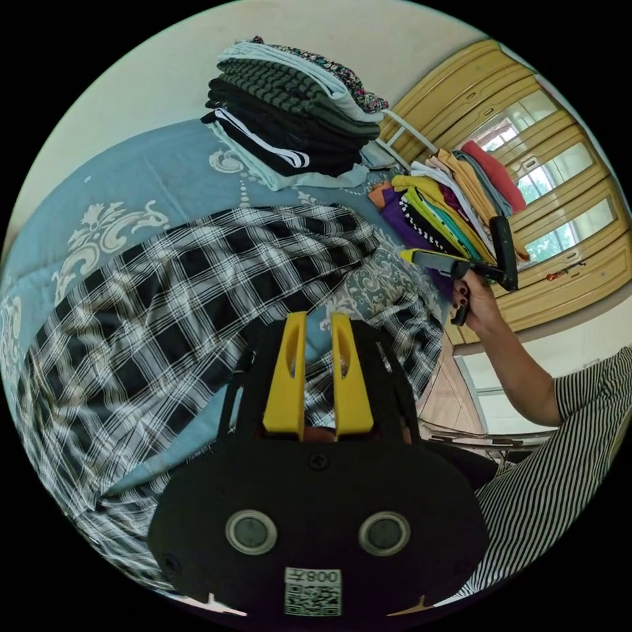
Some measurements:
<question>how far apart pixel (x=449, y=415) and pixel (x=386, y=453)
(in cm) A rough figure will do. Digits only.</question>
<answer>264</answer>
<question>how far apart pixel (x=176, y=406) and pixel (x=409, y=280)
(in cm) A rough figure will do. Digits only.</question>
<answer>68</answer>
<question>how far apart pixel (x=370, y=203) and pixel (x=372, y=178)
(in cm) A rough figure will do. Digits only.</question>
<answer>25</answer>
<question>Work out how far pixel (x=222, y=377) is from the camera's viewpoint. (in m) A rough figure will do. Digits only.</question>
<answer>0.26</answer>
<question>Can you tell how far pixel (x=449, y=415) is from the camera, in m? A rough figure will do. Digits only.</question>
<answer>1.80</answer>
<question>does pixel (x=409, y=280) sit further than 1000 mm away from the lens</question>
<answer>no</answer>
